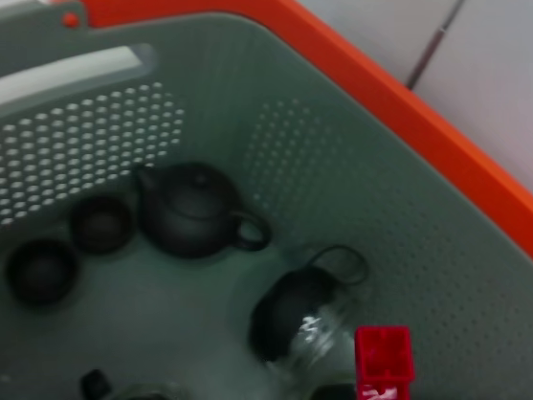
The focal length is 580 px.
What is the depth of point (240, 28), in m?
0.406
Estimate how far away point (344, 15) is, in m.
0.444
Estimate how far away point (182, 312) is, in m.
0.436
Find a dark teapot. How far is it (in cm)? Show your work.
Pixel: (193, 215)
Opposite edges: (199, 163), (207, 255)
Size in pixels = √((207 - 199)² + (255 - 163)²) = 92 px
Physical size ≈ 7.5 cm
Depth = focal length · physical size / size in pixels = 580 · 7.5 / 92 = 47.3 cm
